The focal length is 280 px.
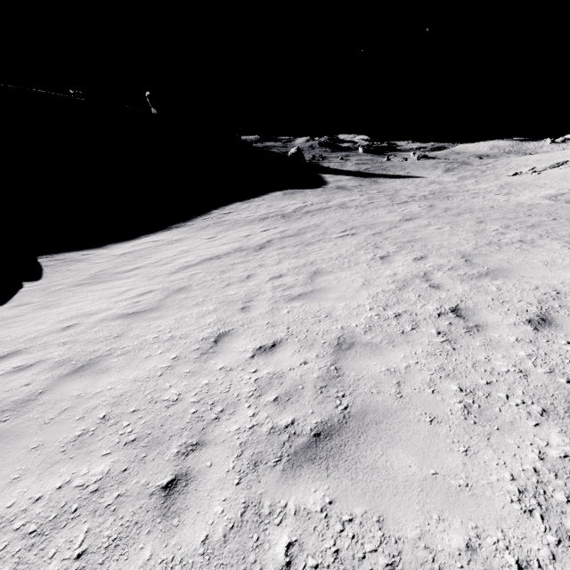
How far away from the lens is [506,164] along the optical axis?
40.6 metres

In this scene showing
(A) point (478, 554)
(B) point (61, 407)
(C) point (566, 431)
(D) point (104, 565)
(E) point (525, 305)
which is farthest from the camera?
(E) point (525, 305)

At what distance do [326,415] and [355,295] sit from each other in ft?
11.7

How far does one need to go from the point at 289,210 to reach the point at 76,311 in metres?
17.8

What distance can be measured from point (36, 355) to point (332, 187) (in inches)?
1540

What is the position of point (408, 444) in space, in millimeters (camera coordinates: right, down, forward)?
(1121, 1453, 2590)

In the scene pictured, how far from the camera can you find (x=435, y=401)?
3.05 meters

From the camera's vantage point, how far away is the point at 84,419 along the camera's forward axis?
3416mm

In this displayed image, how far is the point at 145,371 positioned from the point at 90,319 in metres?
3.89

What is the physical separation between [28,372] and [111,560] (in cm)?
393

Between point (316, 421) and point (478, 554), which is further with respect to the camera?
point (316, 421)

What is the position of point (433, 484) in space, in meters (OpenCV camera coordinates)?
(1.16, 1.56, 2.23)

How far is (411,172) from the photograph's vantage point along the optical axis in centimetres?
4753

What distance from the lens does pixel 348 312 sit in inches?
214

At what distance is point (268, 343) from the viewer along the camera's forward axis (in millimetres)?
4723

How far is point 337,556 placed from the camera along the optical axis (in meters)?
1.87

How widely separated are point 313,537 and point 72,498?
210 cm

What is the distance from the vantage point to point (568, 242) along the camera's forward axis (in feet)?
26.0

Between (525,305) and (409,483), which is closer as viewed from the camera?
(409,483)

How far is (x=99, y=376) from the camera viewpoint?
14.1 ft

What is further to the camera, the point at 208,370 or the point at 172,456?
the point at 208,370

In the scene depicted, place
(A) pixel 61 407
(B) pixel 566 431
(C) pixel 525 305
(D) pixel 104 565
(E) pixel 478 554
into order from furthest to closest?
(C) pixel 525 305 → (A) pixel 61 407 → (B) pixel 566 431 → (D) pixel 104 565 → (E) pixel 478 554

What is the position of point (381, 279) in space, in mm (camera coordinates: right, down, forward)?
(2373, -142, 7000)
